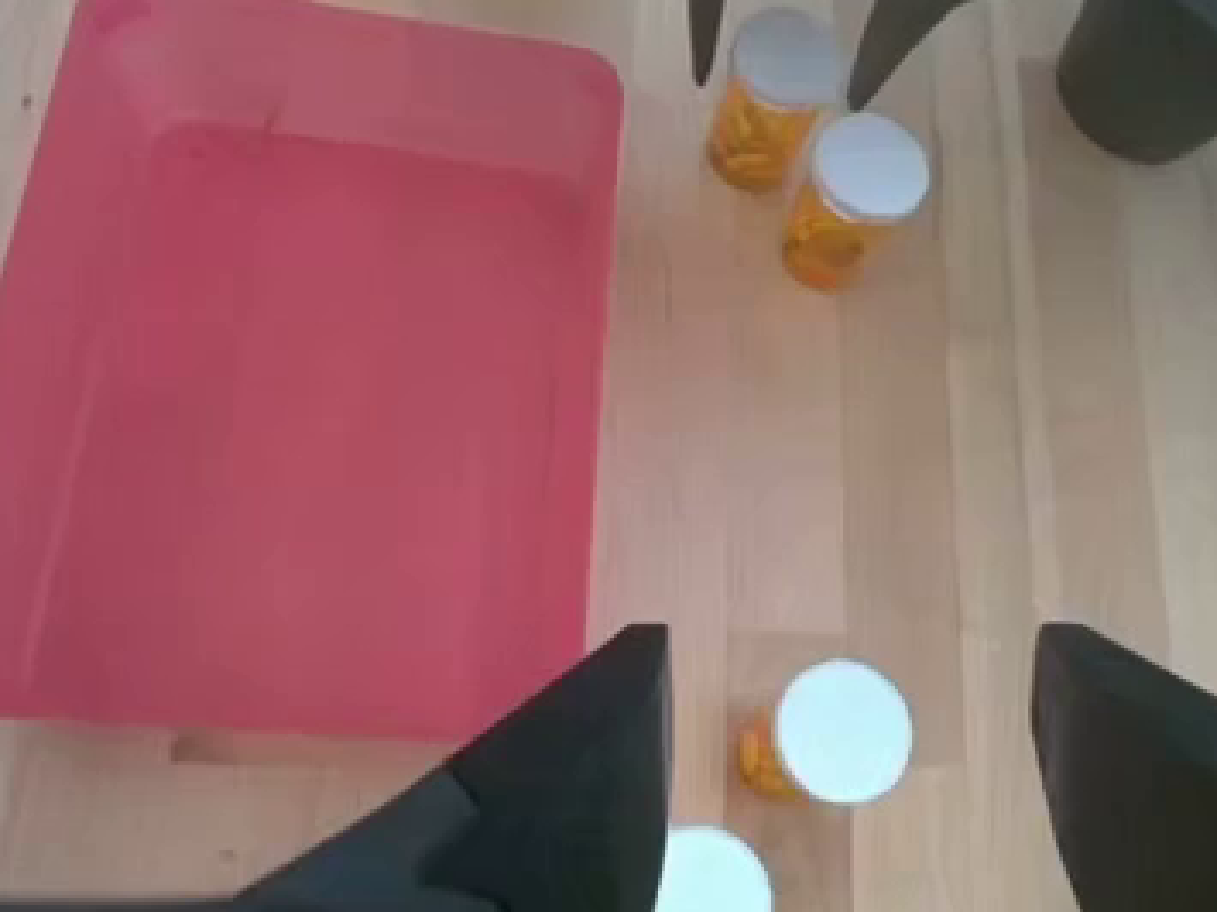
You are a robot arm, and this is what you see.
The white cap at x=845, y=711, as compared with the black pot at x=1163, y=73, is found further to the left in the image.
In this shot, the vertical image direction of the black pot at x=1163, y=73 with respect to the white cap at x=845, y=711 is up.
